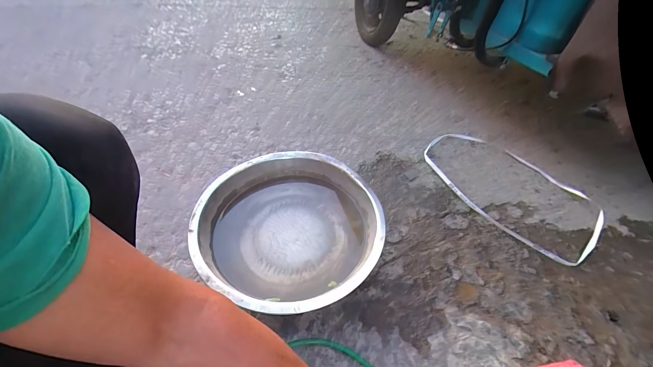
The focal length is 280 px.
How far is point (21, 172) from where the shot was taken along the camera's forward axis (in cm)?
16.6

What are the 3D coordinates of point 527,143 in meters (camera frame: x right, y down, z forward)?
(0.711, -0.141, 0.987)

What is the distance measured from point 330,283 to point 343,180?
246mm

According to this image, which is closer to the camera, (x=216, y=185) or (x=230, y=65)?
(x=216, y=185)

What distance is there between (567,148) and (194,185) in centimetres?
121.5

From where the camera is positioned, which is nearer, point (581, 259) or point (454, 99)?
point (581, 259)

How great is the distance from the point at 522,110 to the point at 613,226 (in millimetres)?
600

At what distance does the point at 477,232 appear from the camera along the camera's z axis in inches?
27.08

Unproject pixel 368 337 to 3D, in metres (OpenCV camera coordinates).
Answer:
(0.076, 0.278, 0.506)

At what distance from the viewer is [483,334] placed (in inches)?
20.47

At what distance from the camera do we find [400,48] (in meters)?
1.668

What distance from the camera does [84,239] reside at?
18.9cm

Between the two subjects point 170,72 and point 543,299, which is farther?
point 170,72

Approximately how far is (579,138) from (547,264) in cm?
61.5

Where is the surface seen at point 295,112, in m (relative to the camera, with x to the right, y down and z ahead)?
(-0.113, -0.255, 1.010)

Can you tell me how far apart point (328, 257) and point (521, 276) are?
425mm

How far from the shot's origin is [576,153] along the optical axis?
3.076 feet

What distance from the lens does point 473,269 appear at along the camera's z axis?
2.020 ft

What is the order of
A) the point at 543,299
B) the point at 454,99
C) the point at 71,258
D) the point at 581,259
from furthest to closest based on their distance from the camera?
the point at 454,99, the point at 581,259, the point at 543,299, the point at 71,258

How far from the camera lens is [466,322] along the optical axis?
533 millimetres

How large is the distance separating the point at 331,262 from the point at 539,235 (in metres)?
0.534

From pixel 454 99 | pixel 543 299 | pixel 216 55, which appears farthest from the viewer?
pixel 216 55

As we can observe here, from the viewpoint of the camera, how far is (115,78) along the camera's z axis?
1.163 m
